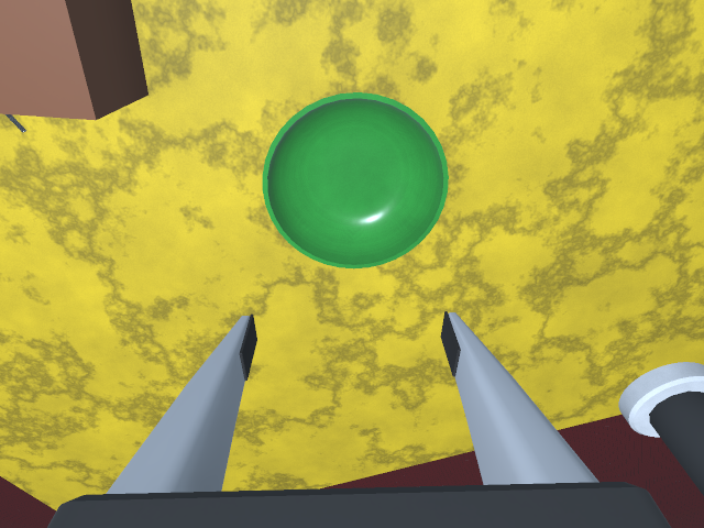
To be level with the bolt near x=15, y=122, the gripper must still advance 15.5 centimeters.
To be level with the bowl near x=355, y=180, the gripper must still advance 15.7 centimeters.
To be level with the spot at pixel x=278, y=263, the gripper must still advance 16.1 centimeters.
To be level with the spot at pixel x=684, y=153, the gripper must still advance 16.1 centimeters.
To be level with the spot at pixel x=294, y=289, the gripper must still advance 16.1 centimeters.
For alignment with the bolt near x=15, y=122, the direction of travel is left.
